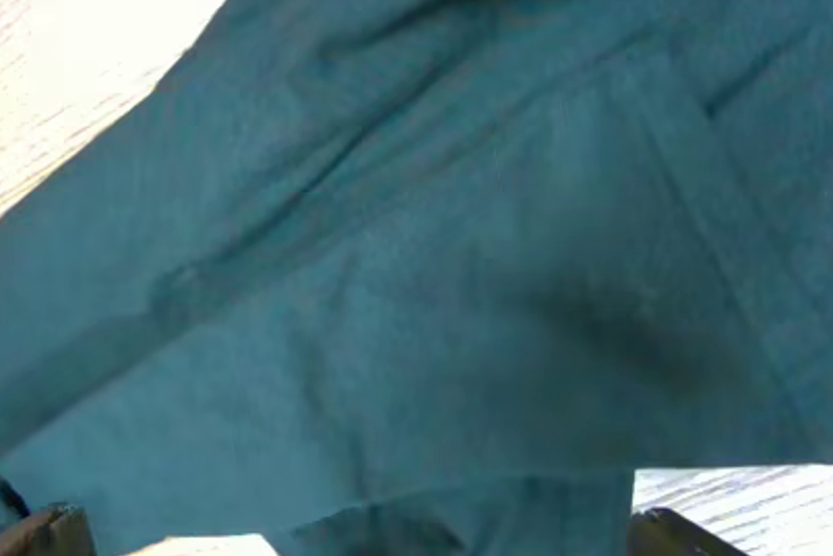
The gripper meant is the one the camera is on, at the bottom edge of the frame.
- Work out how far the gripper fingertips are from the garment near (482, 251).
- 6.0 inches
